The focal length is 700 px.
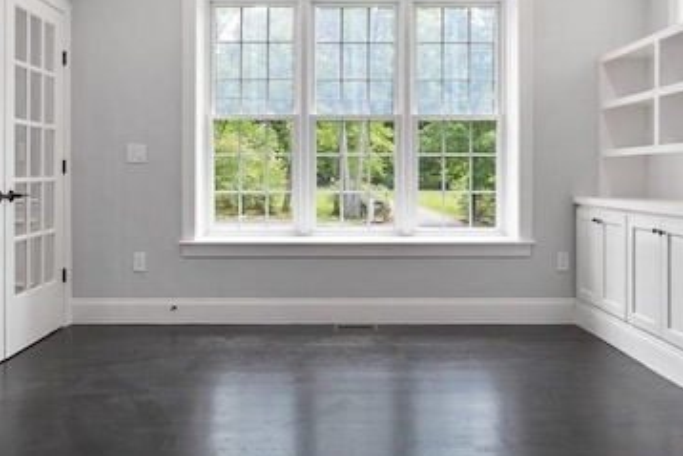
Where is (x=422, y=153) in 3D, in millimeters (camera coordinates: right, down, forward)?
(597, -553, 5141)

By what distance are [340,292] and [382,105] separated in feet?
4.59

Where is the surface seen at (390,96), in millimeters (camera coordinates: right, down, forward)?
(359, -976, 5119)

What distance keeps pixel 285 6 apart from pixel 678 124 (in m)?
2.78

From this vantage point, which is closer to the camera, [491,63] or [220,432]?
[220,432]

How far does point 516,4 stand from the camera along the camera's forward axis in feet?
16.1

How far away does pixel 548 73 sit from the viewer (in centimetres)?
490

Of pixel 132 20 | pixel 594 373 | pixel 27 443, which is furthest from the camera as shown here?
pixel 132 20

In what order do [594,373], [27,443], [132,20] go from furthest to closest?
[132,20], [594,373], [27,443]

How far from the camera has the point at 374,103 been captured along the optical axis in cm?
513

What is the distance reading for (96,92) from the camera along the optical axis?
485 centimetres

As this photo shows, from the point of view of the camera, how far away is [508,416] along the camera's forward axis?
311 cm

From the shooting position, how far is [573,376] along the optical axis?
3.73m

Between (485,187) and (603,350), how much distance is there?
4.79 feet

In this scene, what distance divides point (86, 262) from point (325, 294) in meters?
1.69

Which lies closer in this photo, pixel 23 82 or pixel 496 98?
pixel 23 82

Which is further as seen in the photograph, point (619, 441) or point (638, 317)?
point (638, 317)

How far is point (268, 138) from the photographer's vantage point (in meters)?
5.13

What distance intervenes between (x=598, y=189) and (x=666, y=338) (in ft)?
4.88

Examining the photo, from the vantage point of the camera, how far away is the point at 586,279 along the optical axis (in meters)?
4.79

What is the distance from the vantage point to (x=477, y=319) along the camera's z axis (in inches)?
196

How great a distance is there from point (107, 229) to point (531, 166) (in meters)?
3.02

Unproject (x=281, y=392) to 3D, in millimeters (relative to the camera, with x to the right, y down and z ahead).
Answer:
(-292, 790, 3444)
